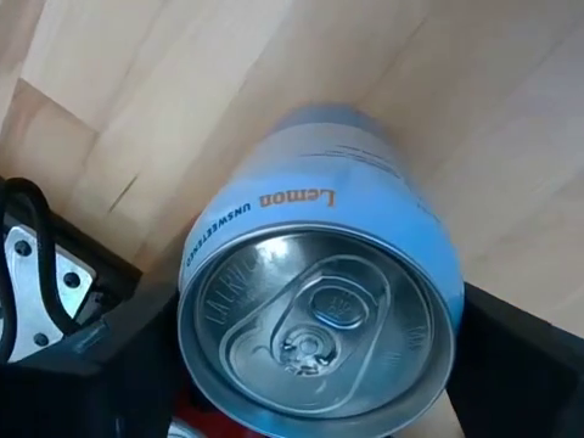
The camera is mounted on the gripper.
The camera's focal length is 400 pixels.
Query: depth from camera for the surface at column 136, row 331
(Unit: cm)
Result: 6.9 cm
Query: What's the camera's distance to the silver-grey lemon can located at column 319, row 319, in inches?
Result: 3.2 in
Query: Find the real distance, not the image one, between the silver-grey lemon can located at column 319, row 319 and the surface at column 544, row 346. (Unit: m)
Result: 0.038 m
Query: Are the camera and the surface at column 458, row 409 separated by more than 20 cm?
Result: No
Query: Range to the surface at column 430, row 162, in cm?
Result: 18.9 cm
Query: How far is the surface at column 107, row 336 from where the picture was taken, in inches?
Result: 2.6 in
